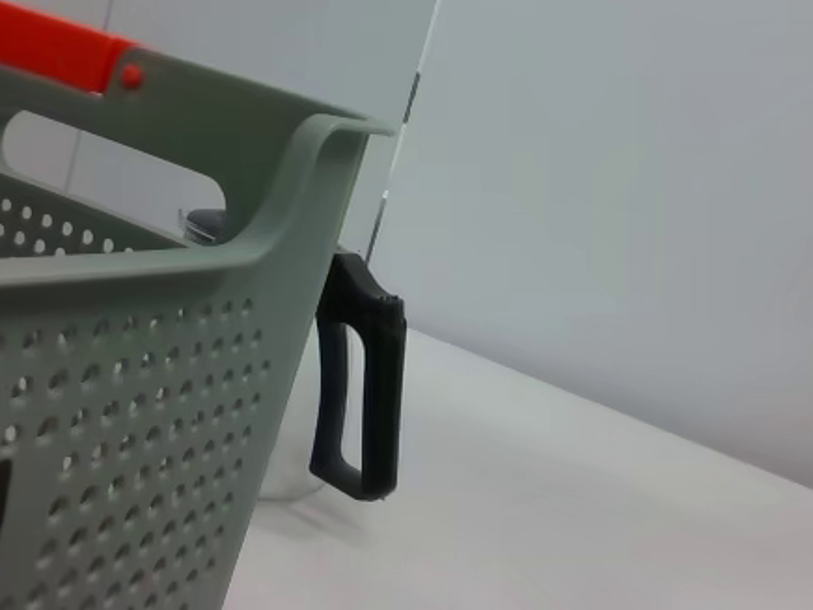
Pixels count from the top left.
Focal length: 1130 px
Physically, the black handle @ (357, 303) is about 10.5 cm in length.
The depth of the black handle @ (357, 303) is 50.7 cm.
